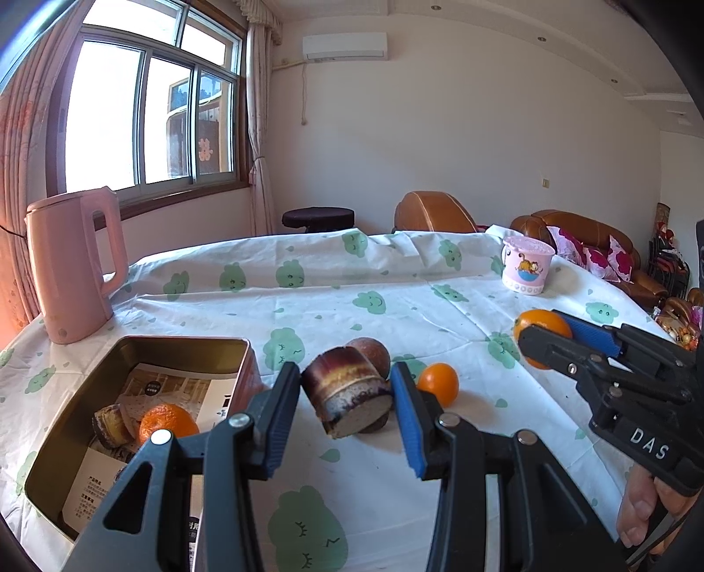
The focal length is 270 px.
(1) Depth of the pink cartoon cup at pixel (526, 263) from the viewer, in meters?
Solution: 0.373 m
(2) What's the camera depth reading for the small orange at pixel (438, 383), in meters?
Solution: 0.192 m
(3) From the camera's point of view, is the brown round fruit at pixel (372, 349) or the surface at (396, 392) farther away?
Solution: The brown round fruit at pixel (372, 349)
